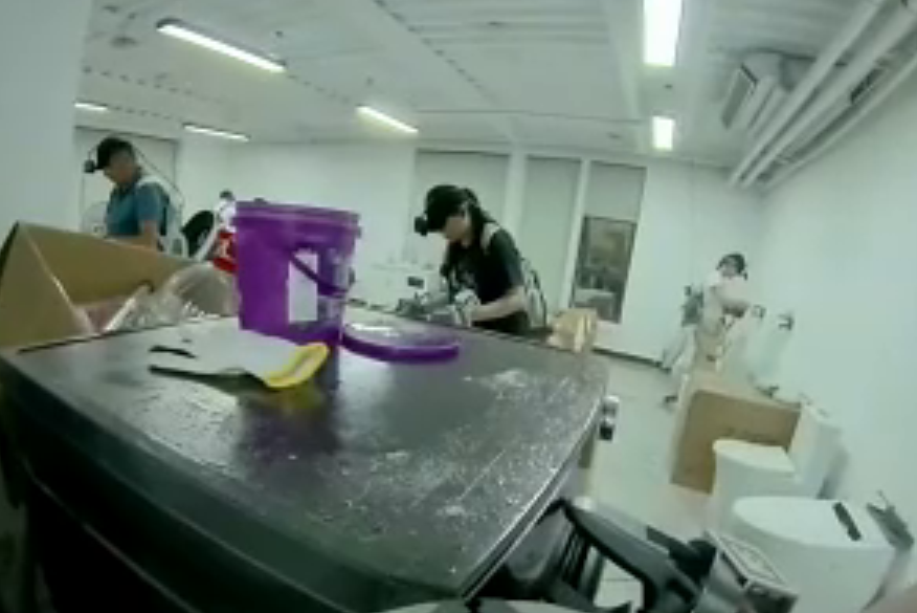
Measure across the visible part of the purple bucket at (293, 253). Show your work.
Physical span: about 13.8 cm
Edge pixels: (238, 268), (350, 278)
Span in the image = sqrt((350 - 238)^2 + (278 - 268)^2) = 112 px
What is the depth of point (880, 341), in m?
1.952
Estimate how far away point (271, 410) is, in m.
0.361
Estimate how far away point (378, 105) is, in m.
4.631
